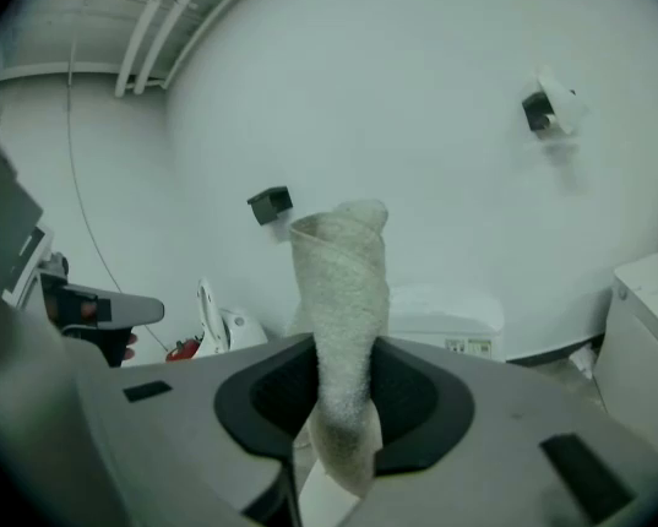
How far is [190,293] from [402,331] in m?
1.751

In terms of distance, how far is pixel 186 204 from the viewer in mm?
1387

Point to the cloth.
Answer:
(338, 331)

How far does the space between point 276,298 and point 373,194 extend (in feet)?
2.843

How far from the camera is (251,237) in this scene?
3.526ft

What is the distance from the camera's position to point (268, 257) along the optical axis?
1.063 metres

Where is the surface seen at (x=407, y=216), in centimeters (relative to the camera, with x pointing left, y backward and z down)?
(-29.1, -63.0, -17.2)

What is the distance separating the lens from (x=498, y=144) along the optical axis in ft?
1.264

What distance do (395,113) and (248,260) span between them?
1.140 m

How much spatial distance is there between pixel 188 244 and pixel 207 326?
895 mm

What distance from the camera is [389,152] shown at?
0.568 meters

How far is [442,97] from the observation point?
402 mm

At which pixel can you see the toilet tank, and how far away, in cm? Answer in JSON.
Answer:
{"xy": [444, 322], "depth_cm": 38.9}

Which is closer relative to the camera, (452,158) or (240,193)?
(452,158)

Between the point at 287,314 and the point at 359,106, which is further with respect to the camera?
the point at 287,314

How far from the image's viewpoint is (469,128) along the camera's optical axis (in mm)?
409

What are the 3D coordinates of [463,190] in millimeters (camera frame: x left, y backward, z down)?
(-463, -504, -241)

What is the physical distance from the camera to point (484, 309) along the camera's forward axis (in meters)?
0.358

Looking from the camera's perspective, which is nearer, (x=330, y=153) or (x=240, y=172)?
(x=330, y=153)
